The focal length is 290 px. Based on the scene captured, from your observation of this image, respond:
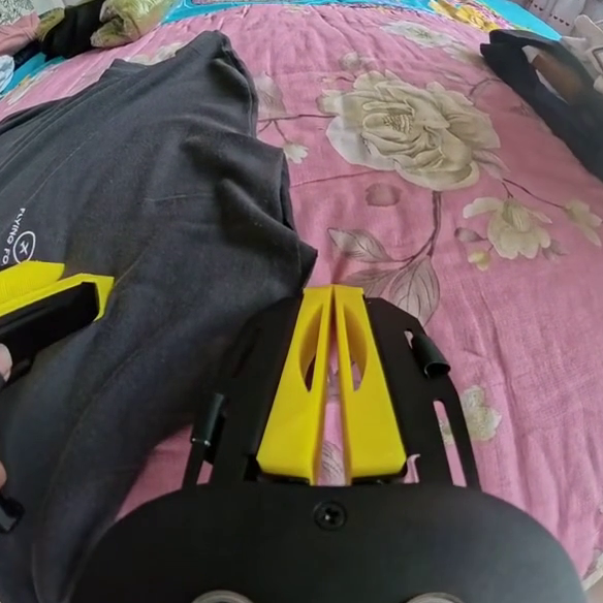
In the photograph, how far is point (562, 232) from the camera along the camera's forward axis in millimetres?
169

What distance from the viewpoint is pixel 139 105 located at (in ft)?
0.742

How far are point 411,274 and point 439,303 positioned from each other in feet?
0.079

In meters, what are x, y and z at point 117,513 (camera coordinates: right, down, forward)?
(-0.100, 0.112, 0.112)

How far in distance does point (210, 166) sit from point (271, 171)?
0.158ft

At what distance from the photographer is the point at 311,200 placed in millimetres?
193

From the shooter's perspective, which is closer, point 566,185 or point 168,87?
point 566,185

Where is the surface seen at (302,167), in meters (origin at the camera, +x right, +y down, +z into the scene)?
(-0.001, -0.102, 0.207)

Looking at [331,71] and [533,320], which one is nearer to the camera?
[533,320]

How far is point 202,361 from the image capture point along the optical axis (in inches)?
5.58

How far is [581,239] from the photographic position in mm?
166

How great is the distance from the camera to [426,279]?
164 millimetres

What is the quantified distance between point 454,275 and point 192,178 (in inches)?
7.58

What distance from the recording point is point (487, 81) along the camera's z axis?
254mm

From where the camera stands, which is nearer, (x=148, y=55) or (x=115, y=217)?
(x=115, y=217)

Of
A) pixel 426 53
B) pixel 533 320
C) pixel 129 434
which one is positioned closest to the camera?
pixel 129 434

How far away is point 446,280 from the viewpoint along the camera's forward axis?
6.39 inches

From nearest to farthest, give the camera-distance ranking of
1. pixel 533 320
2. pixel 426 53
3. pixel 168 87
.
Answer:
pixel 533 320 → pixel 168 87 → pixel 426 53

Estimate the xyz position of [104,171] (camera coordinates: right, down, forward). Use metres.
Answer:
(-0.166, -0.104, 0.197)

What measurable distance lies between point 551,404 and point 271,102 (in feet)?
1.087

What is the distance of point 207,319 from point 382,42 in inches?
15.60

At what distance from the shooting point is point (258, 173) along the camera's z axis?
18.4 cm

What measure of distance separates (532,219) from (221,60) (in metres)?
0.350
